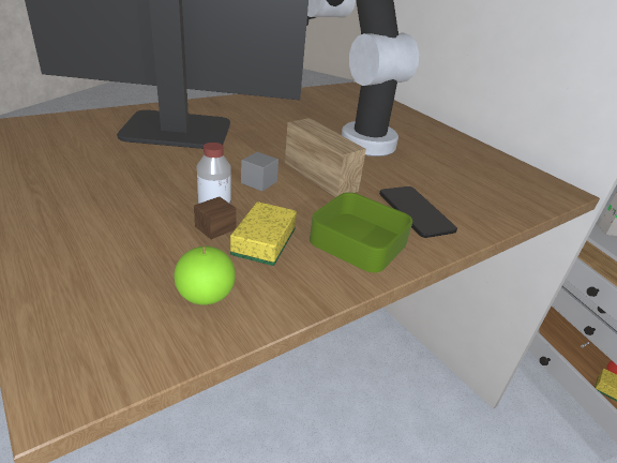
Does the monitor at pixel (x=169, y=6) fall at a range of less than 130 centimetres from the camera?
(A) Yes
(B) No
(A) Yes
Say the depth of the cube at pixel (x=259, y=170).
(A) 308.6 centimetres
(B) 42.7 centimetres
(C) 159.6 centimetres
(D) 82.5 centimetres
(D) 82.5 centimetres
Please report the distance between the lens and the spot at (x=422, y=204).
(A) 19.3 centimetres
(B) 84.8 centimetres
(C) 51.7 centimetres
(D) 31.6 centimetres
(B) 84.8 centimetres
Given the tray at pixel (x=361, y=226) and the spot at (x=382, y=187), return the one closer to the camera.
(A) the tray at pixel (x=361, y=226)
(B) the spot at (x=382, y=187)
(A) the tray at pixel (x=361, y=226)
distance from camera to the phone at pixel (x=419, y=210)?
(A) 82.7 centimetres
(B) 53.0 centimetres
(A) 82.7 centimetres
